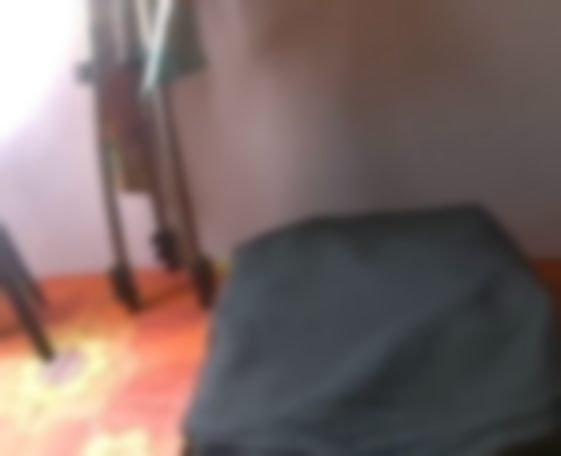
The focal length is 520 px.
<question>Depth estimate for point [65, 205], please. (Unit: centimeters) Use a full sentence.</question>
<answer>From the look of it, point [65, 205] is 58.7 cm from the camera.</answer>
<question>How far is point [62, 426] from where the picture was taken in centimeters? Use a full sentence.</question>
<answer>From the viewpoint of this photo, point [62, 426] is 37.7 cm away.</answer>
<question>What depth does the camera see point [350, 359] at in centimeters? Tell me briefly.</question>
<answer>The distance from the camera to point [350, 359] is 31.2 cm.</answer>
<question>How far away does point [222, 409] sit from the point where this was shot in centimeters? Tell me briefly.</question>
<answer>From the lens, point [222, 409] is about 29.6 cm away.</answer>
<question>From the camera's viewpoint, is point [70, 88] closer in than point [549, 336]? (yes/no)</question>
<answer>no</answer>
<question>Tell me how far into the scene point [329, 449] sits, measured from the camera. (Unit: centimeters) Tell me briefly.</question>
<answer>The camera is separated from point [329, 449] by 26.2 cm.</answer>
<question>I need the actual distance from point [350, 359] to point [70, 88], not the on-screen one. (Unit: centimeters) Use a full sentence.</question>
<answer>A straight line from point [350, 359] to point [70, 88] would be 41.7 cm long.</answer>
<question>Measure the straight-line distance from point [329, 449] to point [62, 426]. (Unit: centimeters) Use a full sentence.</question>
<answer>The direct distance between point [329, 449] and point [62, 426] works out to 24.1 cm.</answer>
